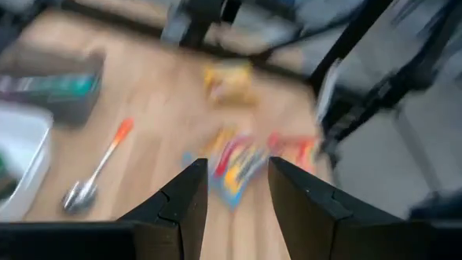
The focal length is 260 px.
Q1. How much should the end effector move right or left, up or down, and forward or back to get to the spoon seen at 79,196 in millimeters? Reply in plain English.
A1. 198 mm to the left, 166 mm down and 201 mm forward, gripper frame.

